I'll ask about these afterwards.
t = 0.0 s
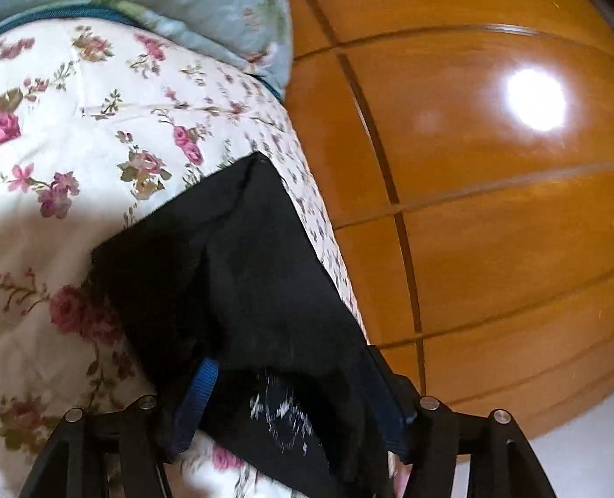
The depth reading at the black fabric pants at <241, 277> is 154 mm.
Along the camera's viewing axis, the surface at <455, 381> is 727 mm out.
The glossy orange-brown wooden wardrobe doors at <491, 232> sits 546 mm from the camera.
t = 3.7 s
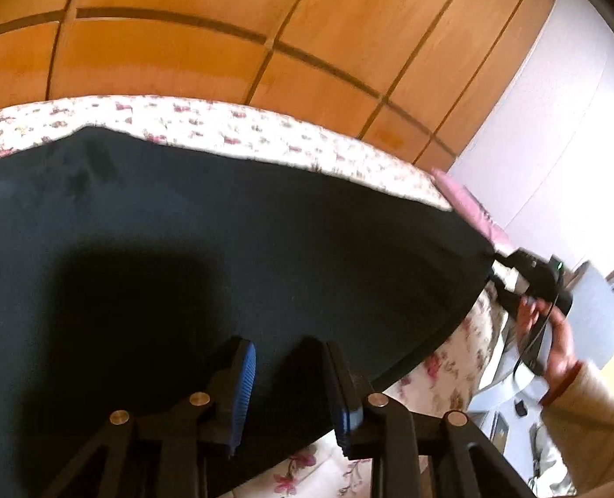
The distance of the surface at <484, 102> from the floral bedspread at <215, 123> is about 1149 mm.
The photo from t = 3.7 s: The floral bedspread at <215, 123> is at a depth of 335 mm.
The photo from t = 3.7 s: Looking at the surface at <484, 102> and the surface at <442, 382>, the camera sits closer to the surface at <442, 382>.
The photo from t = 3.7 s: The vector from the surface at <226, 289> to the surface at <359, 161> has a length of 437 mm.
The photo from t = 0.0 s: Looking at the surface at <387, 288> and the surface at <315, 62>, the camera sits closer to the surface at <315, 62>.
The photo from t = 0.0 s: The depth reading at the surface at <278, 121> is 372 mm.
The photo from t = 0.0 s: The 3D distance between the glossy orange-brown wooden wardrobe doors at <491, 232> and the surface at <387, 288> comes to 306 mm.
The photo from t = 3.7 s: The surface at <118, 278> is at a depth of 102 mm.
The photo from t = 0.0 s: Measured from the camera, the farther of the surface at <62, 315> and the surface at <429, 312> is the surface at <429, 312>.
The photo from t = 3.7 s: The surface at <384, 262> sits 216 mm from the camera.
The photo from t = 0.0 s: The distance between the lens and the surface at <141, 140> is 104 mm.
